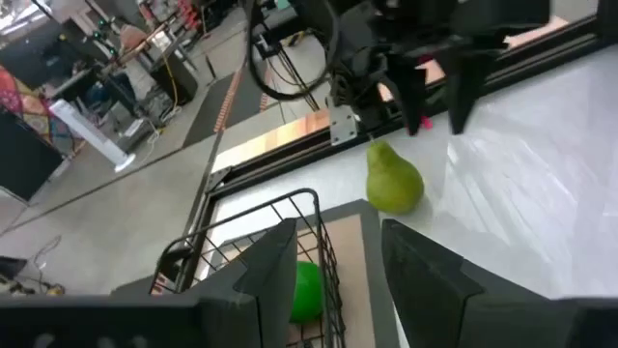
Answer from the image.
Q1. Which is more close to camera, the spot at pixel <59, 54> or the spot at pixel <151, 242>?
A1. spot at pixel <151, 242>

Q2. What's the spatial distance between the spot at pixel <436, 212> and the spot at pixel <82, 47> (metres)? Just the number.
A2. 4.16

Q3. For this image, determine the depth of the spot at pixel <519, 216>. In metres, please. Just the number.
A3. 0.34

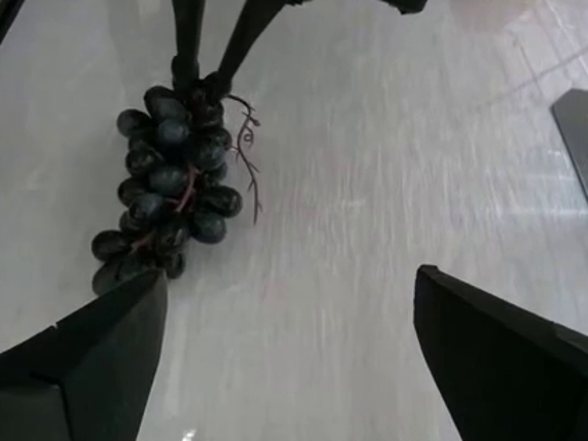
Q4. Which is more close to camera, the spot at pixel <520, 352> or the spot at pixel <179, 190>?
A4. spot at pixel <520, 352>

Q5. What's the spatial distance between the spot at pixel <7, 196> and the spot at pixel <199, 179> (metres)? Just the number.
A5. 0.11

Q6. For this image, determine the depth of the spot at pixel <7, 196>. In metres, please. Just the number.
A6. 0.24

